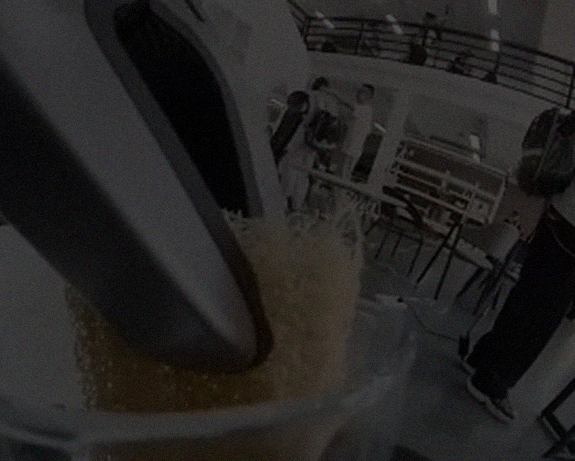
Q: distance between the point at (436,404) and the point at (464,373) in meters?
0.47 m.
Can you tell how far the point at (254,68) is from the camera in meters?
3.59 m.
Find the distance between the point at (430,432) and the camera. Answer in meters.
1.08 m.
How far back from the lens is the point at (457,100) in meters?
5.13 m.
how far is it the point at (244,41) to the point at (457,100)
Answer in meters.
3.78 m.
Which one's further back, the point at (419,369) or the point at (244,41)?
The point at (244,41).
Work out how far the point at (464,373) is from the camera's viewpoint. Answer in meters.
1.61 m.
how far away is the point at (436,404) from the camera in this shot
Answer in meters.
1.26 m.
